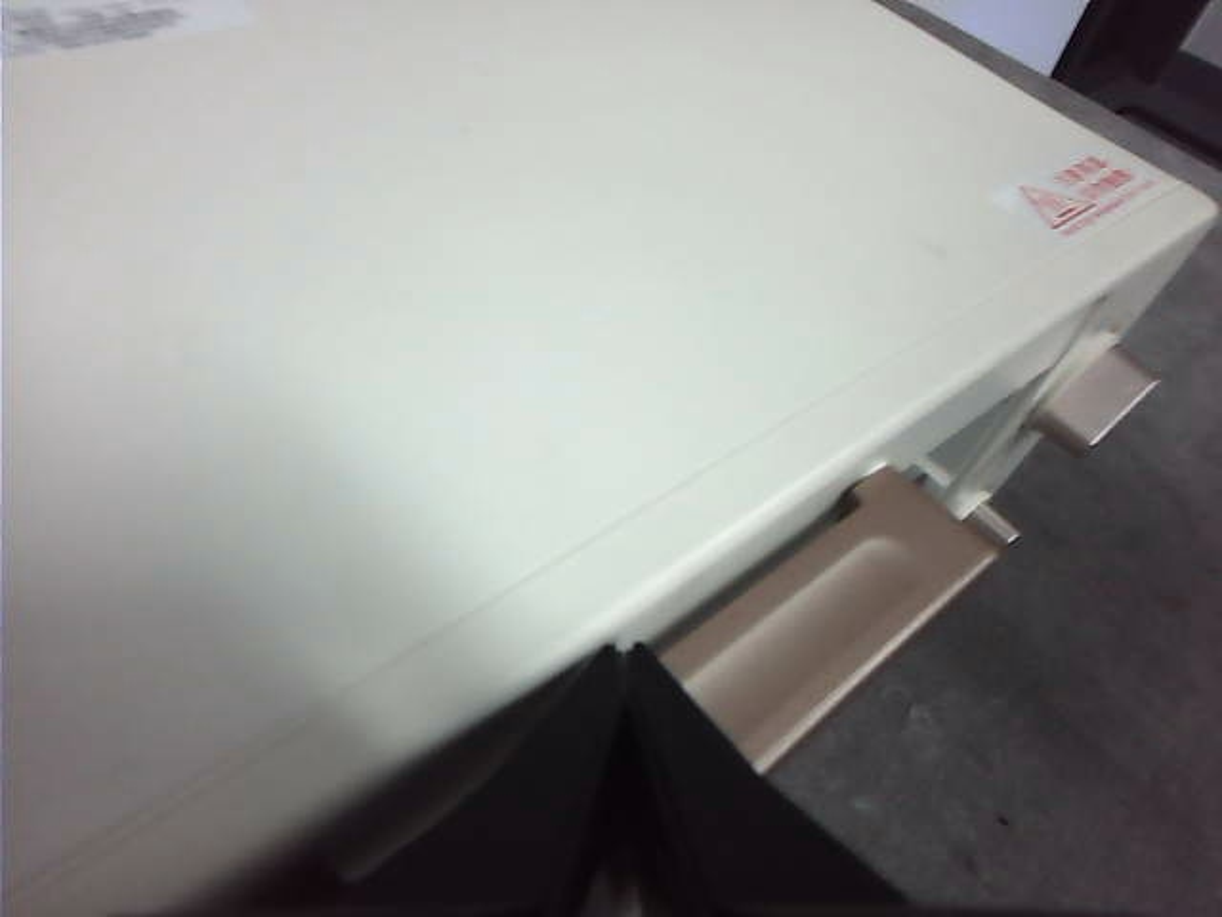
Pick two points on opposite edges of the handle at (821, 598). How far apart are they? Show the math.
Physical span: about 2.3 cm
Endpoints: (788, 560), (879, 663)
Span in the image = sqrt((879 - 788)^2 + (663 - 560)^2) = 137 px
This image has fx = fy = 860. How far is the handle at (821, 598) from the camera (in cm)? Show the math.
Depth = focal length * physical span / span in the image = 860 * 2.3 / 137 = 14.4 cm
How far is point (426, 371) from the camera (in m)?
0.149
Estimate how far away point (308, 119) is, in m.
0.193
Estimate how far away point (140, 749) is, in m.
0.104
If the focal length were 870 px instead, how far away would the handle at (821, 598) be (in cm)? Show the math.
Depth = focal length * physical span / span in the image = 870 * 2.3 / 137 = 14.6 cm
